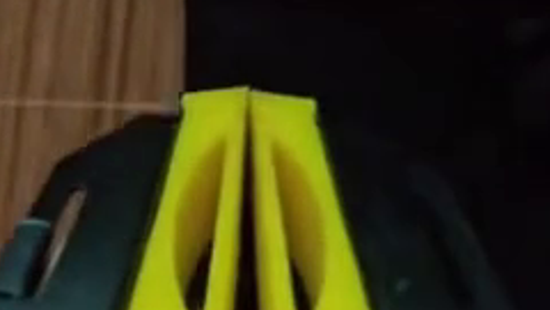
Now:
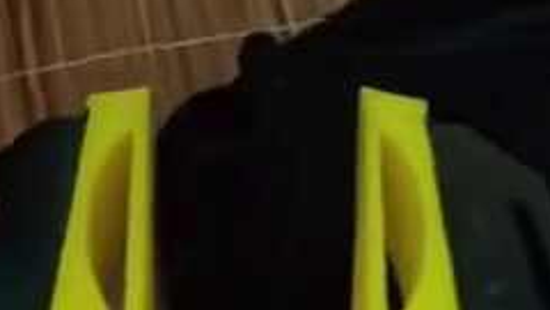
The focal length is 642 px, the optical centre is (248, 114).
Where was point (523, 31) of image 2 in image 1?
out of view
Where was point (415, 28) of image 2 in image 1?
out of view
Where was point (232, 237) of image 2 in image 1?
out of view
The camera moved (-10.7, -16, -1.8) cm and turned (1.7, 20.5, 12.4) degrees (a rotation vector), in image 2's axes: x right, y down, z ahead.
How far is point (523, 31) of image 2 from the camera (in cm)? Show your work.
Match in image 1: out of view, so can't triangulate
Depth by eye ≈ 33.0 cm
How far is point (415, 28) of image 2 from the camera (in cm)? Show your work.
Match in image 1: out of view, so can't triangulate
Depth by eye ≈ 32.3 cm
